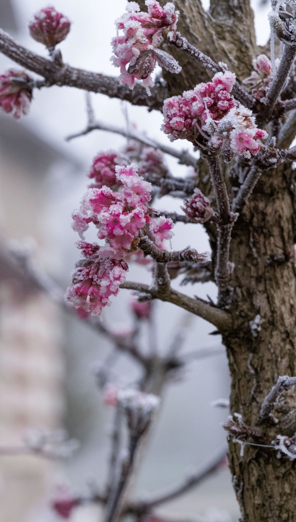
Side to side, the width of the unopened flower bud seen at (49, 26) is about 2.0 centimeters.
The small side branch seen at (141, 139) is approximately 0.4 centimeters in width.
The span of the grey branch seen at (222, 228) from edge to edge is 0.6 centimeters.
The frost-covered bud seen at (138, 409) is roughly 3.0 centimeters across.
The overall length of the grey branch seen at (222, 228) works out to 6.5 centimeters.
